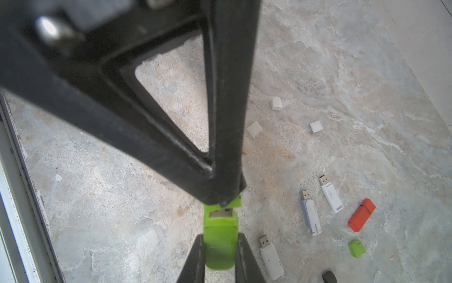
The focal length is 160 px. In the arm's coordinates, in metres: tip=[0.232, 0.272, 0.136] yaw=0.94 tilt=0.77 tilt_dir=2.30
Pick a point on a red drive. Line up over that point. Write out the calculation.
Red drive: at (366, 208)
Spot straight below the gripper: (220, 240)
Offset right in the picture ≈ 0.264 m
Offset up in the picture ≈ 0.012 m
Picture right, in the arm's axes = (cos(yaw), sin(yaw)) = (cos(0.94), sin(0.94)) = (0.590, 0.808)
Picture up, in the arm's axes = (-sin(yaw), cos(yaw)) = (-0.808, 0.590)
Move = offset right * picture right + offset up * picture up = 0.264 * (0.590, 0.808) + 0.012 * (-0.808, 0.590) = (0.146, 0.220) m
Target = tip + move = (0.232, 0.272) + (0.146, 0.220) = (0.378, 0.492) m
Distance to move = sqrt(0.146^2 + 0.220^2) = 0.264 m
Lined up to begin with (within 0.02 m)? 0.264 >= 0.02, so no
